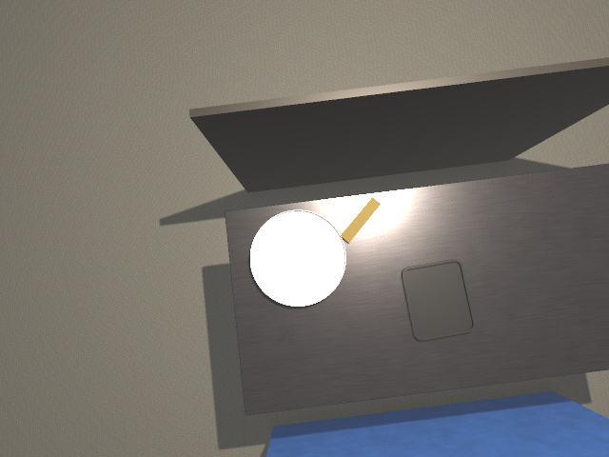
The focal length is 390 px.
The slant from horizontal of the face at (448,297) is 0 degrees.
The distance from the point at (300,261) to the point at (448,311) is 0.44 m.
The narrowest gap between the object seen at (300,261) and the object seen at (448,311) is 0.16 m.
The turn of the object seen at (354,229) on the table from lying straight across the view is 50 degrees.
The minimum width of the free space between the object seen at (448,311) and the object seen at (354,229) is 0.17 m.
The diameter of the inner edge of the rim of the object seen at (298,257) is 0.27 m.
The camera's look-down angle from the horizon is 83 degrees.
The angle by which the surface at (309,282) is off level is 0 degrees.
